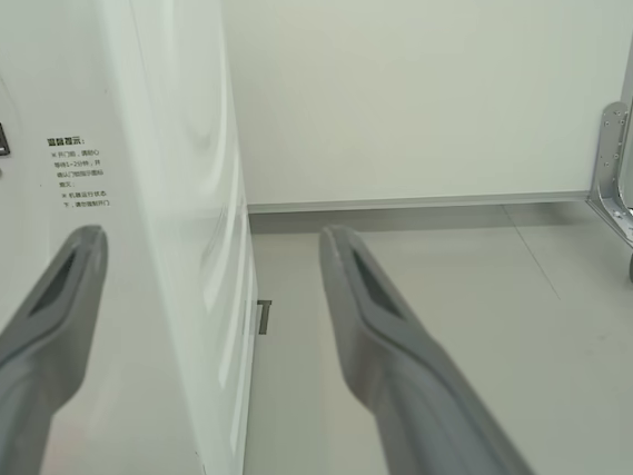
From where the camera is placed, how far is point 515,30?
31.29 inches

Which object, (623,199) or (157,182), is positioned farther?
(623,199)

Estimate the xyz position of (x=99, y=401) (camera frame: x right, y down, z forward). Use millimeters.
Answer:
(-143, 110, 354)

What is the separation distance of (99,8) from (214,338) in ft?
0.941

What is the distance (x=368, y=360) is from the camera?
3.32 inches

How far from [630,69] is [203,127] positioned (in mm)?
669

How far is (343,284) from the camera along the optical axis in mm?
94

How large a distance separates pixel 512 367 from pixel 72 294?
2.294ft

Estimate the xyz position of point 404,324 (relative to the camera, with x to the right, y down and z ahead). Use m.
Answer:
(0.012, 0.013, 0.087)

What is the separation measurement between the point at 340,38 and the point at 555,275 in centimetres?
44.8

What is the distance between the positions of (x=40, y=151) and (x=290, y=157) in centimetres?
63.9

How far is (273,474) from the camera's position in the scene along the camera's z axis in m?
0.583

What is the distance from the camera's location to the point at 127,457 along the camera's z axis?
0.386 meters

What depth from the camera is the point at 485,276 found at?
2.837 feet

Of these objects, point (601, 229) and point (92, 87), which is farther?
point (601, 229)

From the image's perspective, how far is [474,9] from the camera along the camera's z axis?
0.775 metres

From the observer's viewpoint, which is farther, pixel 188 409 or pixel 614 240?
pixel 614 240

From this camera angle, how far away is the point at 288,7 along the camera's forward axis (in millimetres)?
753

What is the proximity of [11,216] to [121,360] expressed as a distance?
0.113 m

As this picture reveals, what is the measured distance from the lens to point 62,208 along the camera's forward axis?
274 mm

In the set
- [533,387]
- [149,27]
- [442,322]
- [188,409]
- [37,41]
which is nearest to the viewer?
[37,41]

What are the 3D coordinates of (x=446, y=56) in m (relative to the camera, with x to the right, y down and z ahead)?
(0.180, -0.255, 0.807)

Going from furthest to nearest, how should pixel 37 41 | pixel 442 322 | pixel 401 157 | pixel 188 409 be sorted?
1. pixel 401 157
2. pixel 442 322
3. pixel 188 409
4. pixel 37 41
